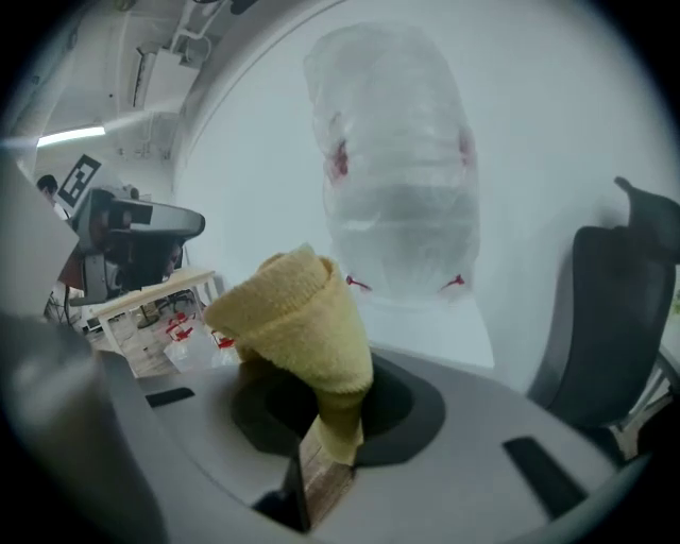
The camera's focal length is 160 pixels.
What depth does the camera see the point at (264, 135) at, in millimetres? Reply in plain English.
The depth of the point at (264, 135) is 578 millimetres.

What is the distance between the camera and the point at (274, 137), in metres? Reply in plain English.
In this image, the depth of the point at (274, 137) is roughly 0.550 metres.

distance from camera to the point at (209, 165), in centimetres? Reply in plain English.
From the lens, the point at (209, 165) is about 92.6 centimetres away.

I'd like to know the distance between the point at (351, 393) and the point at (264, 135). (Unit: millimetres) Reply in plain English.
Measured point to point, the point at (351, 393) and the point at (264, 135) are 929 millimetres apart.

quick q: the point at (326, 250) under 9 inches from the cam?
No

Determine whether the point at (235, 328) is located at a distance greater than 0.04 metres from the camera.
Yes

